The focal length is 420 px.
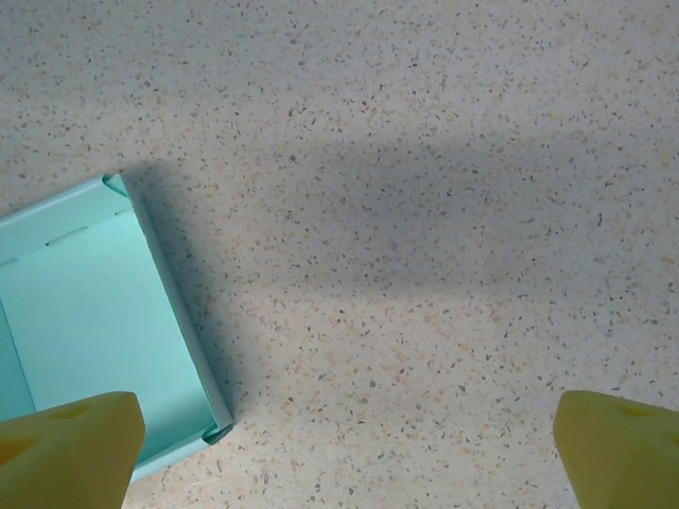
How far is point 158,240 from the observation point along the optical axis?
25.2cm

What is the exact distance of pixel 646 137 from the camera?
0.852ft

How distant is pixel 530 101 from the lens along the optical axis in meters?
0.266

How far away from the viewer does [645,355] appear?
0.234 metres

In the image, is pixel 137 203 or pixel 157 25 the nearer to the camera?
pixel 137 203

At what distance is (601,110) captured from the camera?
26.4cm

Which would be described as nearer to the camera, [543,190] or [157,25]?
[543,190]

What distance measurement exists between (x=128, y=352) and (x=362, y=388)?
0.135 m

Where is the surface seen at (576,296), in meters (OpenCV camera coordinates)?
(0.138, 0.022, 0.242)

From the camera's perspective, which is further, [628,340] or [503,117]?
[503,117]

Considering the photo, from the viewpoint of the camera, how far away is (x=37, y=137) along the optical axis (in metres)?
0.266

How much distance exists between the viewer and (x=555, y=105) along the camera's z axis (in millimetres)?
265

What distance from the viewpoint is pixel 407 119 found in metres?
0.265

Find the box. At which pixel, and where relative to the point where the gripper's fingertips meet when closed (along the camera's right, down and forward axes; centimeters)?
[89,329], offset (-14.8, 0.7, 14.7)

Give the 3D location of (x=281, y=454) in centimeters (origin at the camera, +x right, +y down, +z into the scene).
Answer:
(-3.3, 10.7, 22.7)

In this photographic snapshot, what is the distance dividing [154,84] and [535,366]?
29.5cm

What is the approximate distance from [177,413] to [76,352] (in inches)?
2.74

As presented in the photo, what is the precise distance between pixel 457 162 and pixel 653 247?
4.98 inches
